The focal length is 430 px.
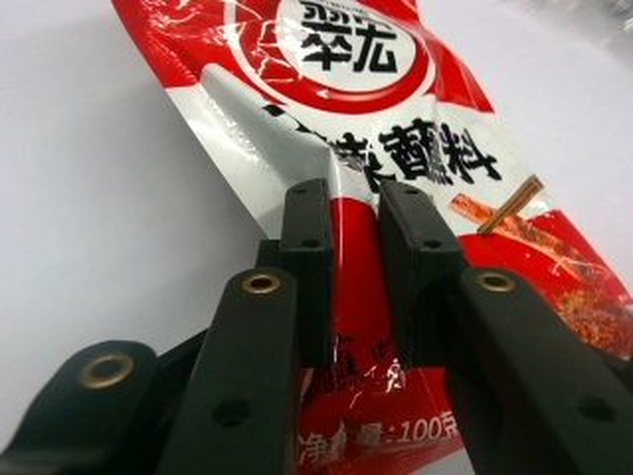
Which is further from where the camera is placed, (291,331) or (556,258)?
(556,258)

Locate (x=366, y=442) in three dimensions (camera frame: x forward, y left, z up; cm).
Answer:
(9.2, -1.1, -4.4)

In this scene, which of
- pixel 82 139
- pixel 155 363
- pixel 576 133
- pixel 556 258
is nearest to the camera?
pixel 155 363

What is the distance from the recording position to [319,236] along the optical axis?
8.5cm

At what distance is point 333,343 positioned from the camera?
9.3 cm

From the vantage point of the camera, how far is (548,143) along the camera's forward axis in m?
0.194

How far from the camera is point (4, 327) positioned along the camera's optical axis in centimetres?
13.3

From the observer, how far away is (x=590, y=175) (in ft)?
0.613

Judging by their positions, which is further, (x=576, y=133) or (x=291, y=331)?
(x=576, y=133)

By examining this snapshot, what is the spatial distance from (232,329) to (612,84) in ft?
0.806

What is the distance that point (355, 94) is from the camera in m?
0.144

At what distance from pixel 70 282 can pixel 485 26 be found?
0.774 ft

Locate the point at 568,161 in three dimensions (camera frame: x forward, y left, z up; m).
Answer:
(0.190, -0.113, 0.034)

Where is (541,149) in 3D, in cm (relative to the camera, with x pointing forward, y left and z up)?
(19.2, -10.2, 4.0)

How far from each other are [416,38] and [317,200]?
102 millimetres

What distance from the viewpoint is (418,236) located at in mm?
85

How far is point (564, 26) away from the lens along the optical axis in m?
0.237

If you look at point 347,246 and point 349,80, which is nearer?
point 347,246

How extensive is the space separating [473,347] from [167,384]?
0.156 ft

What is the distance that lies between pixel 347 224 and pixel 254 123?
1.79 inches

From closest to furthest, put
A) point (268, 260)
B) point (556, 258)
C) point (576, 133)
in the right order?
point (268, 260), point (556, 258), point (576, 133)

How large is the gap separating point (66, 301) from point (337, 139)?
0.101 meters

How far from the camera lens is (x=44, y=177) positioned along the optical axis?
6.36 inches
